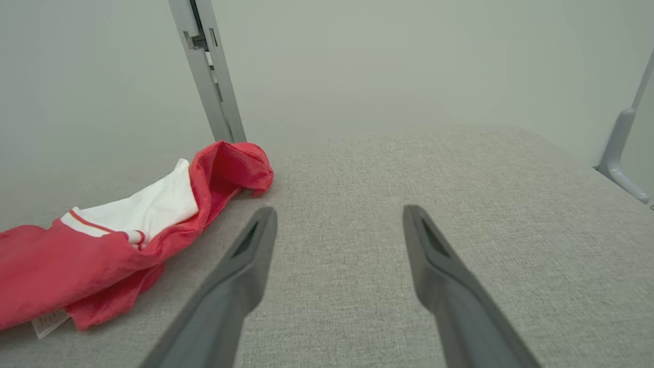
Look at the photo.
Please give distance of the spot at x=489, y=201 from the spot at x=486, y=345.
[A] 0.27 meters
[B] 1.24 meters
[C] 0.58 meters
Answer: A
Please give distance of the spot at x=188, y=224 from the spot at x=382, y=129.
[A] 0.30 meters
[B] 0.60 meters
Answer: B
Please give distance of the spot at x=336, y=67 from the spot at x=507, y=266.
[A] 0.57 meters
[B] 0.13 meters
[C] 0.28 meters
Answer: A
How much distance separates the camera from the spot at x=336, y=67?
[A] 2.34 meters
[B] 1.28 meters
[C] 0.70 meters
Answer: C
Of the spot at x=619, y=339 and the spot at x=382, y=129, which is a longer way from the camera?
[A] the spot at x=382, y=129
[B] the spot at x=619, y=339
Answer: A
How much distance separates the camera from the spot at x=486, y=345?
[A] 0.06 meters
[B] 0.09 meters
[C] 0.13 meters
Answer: A
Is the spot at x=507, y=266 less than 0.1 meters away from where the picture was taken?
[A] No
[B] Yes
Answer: A
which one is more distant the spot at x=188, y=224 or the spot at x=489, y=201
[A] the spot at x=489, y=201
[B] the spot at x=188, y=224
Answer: A
